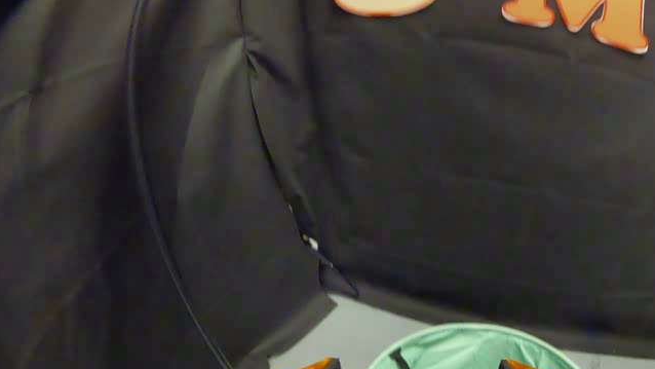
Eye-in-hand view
Operator: distance from camera to the surface at 237,348 (centimetres)? Format: JSON
Robot: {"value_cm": 82.4}
Operator: closer one? the surface at 372,251 / the surface at 425,198
Format: JSON
Robot: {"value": "surface at 425,198"}
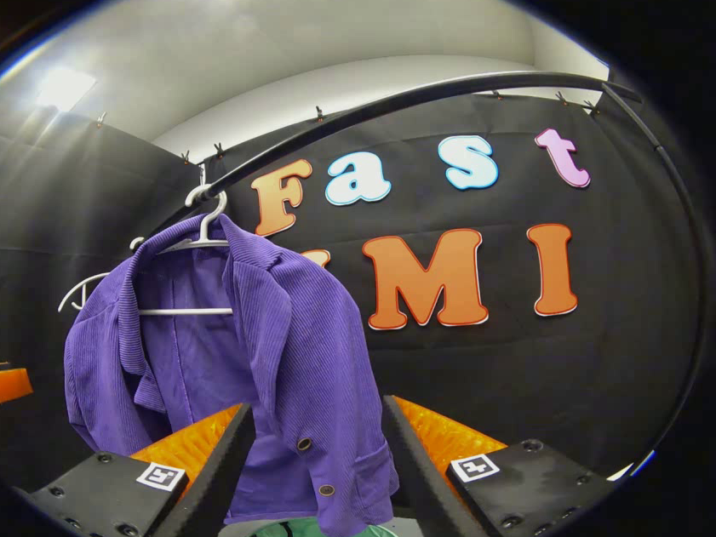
Operator: distance from camera to the surface at 348,134 (centimetres)? Format: JSON
Robot: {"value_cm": 107.0}
Operator: closer one? the surface at 203,280 / the surface at 340,263
Format: JSON
Robot: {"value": "surface at 203,280"}
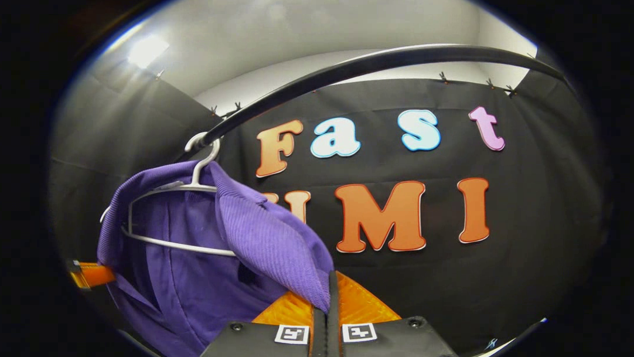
Operator: distance from camera to the surface at 274,128 (centimetres)? Format: JSON
Robot: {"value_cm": 111.5}
Operator: closer one? the surface at 320,197 / the surface at 351,106
Format: JSON
Robot: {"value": "surface at 320,197"}
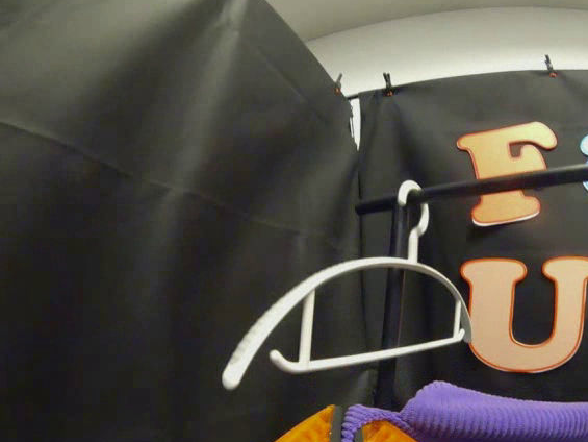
Operator: distance from camera to the surface at 250,407 (centimetres)? Format: JSON
Robot: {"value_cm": 42.8}
Operator: closer one? the surface at 477,90 / the surface at 100,425
Format: JSON
Robot: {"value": "surface at 100,425"}
